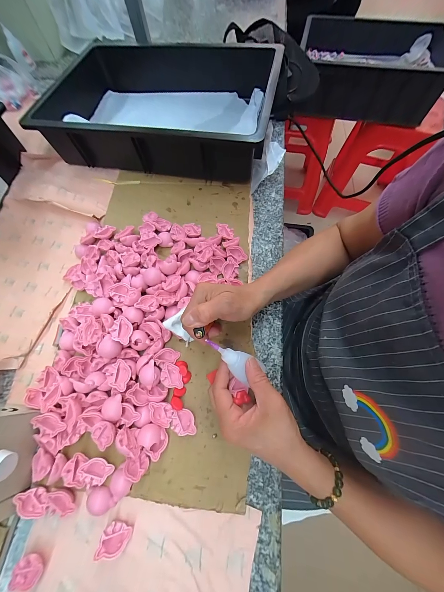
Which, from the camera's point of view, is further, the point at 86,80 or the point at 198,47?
the point at 86,80

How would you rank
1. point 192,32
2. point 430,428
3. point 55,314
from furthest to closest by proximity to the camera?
point 192,32, point 55,314, point 430,428

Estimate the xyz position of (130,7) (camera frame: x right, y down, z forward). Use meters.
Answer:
(-0.205, -0.648, 0.496)

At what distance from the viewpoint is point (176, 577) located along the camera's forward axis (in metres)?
0.239

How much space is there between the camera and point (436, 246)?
0.579ft

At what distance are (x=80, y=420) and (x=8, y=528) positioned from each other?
13.8 centimetres

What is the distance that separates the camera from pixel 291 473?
232 millimetres

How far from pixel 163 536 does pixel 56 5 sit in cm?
119.7

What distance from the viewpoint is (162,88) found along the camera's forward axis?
55.8cm

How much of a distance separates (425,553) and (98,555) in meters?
0.330

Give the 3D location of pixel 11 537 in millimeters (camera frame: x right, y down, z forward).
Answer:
(-248, 284, 260)

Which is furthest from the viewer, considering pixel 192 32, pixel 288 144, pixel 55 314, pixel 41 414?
pixel 288 144

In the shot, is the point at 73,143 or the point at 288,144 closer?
the point at 73,143

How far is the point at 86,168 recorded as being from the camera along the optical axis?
465 millimetres

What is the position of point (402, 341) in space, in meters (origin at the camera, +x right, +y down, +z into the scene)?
(0.151, 0.038, 0.184)

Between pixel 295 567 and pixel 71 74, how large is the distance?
1845mm

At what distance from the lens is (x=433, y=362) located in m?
0.167

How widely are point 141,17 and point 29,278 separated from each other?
644mm

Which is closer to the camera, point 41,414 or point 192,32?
point 41,414

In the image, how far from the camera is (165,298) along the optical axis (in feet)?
1.056

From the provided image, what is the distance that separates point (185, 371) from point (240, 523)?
178 millimetres

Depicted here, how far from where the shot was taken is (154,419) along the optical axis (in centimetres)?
28.4

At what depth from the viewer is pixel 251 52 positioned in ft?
1.557
